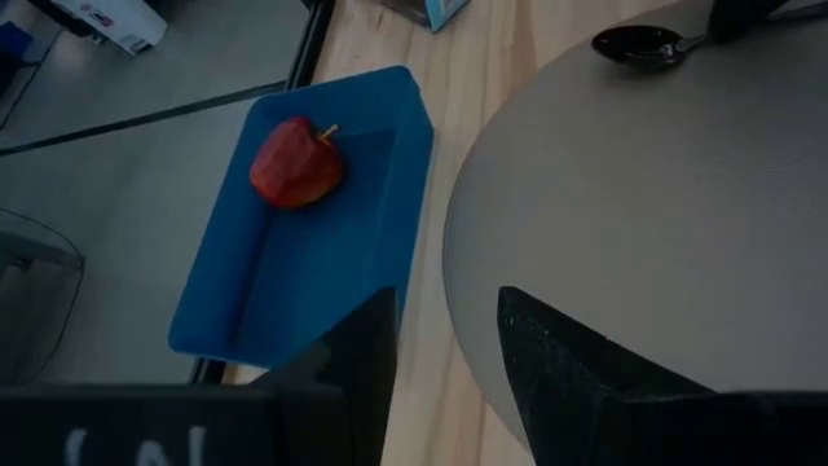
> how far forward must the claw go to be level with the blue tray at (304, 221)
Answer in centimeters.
roughly 30.2 centimeters
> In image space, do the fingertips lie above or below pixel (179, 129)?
below
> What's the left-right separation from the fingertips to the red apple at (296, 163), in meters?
left 0.119 meters
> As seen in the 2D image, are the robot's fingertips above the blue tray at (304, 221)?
no
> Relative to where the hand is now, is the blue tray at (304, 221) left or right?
left
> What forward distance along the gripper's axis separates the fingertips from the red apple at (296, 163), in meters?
roughly 0.280 meters
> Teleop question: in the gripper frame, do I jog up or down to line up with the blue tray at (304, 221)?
down
